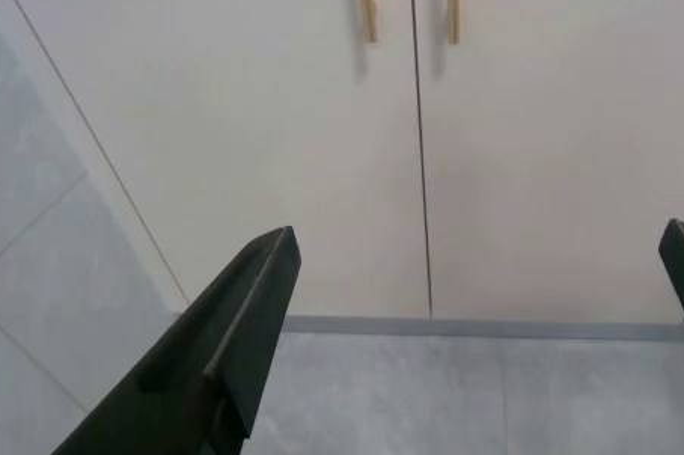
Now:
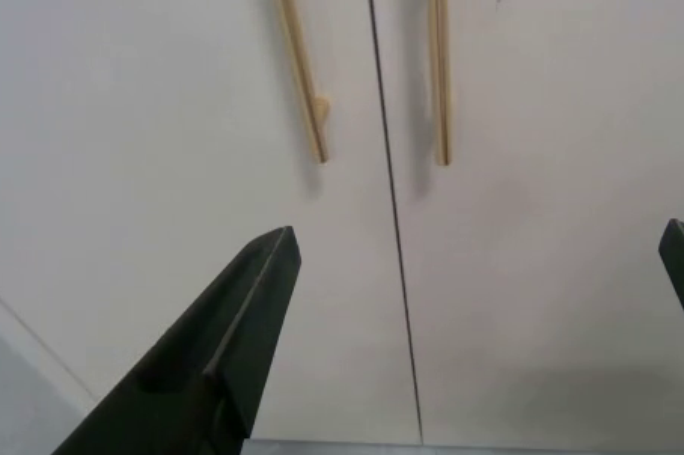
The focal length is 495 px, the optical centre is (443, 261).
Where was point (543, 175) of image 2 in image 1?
[517, 56]
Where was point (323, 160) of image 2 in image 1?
[372, 41]
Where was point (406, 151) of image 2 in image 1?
[427, 38]
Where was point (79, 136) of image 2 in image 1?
[212, 28]
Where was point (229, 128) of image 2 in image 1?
[313, 21]
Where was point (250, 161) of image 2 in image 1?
[324, 47]
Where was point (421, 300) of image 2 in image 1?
[433, 164]
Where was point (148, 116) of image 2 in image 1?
[261, 13]
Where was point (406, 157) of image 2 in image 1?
[427, 43]
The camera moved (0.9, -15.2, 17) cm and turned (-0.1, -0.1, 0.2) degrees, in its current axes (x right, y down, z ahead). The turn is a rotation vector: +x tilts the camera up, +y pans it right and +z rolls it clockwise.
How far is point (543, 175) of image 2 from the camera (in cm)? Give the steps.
Same point in image 1: (517, 56)
Lens distortion: small
Without the rotation = (517, 56) rotated by (0.1, 0.1, -0.2) degrees = (517, 55)
Parallax in y = 55 - 175 = -120 px
Pixels from centre = 55 - 261 = -206 px
Depth = (focal length * move down - pixels from centre * move ahead) / parallax = (495 * (-15.2) - (-206) * 17) / (-120) = (-7524 - (-3502)) / (-120) = -4022 / (-120) = 33.5 cm
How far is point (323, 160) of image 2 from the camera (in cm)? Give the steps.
Same point in image 1: (372, 41)
Lens distortion: small
Without the rotation = (372, 41) rotated by (0.1, 0.1, -0.2) degrees = (372, 40)
Parallax in y = 40 - 160 = -120 px
Pixels from centre = 40 - 261 = -221 px
Depth = (focal length * move down - pixels from centre * move ahead) / parallax = (495 * (-15.2) - (-221) * 17) / (-120) = (-7524 - (-3757)) / (-120) = -3767 / (-120) = 31.4 cm
